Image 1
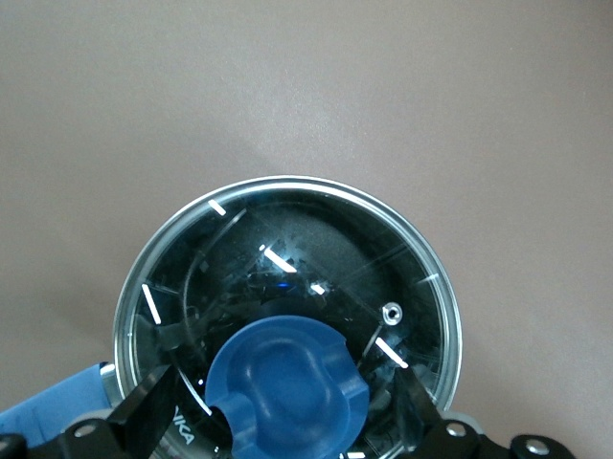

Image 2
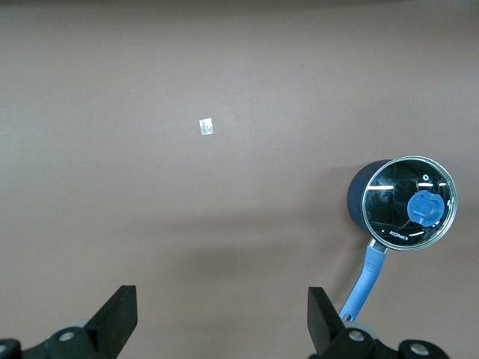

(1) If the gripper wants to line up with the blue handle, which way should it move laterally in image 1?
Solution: Left.
